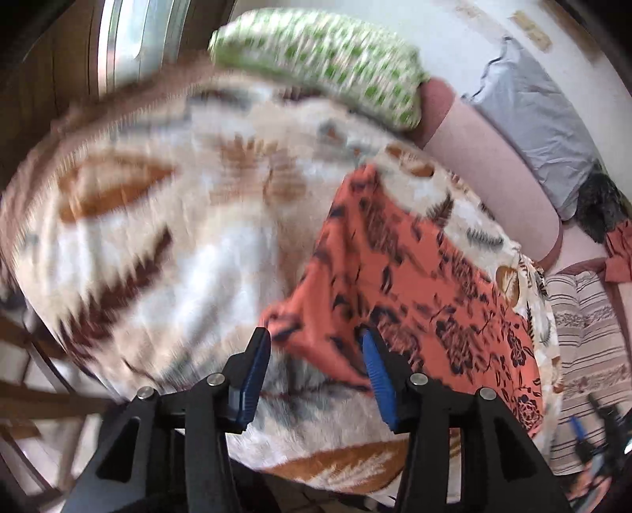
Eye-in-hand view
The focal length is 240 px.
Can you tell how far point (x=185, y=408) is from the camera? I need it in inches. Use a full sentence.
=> From the viewpoint of this photo, point (x=185, y=408) is 2.5 inches away.
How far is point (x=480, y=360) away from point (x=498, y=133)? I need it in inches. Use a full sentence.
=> Point (x=498, y=133) lies at a distance from point (x=480, y=360) of about 29.0 inches.
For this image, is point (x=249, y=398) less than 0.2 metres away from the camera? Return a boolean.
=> true
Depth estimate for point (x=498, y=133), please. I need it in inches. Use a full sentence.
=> Point (x=498, y=133) appears at a camera distance of 20.4 inches.
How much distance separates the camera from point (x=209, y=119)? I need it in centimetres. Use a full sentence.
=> Point (x=209, y=119) appears at a camera distance of 28.1 centimetres.
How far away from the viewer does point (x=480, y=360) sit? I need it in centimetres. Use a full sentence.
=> The depth of point (x=480, y=360) is 23.9 centimetres.
